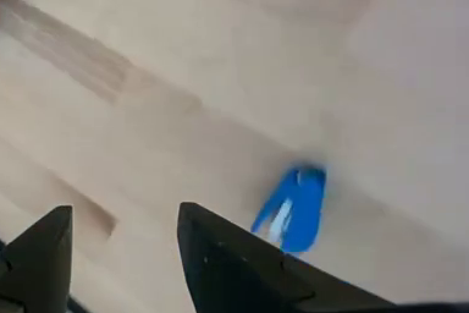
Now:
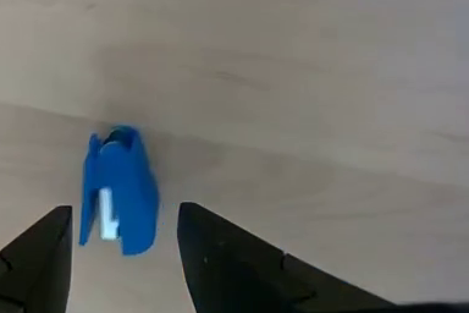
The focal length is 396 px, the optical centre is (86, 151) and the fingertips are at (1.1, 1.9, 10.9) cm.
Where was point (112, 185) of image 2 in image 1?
[294, 201]
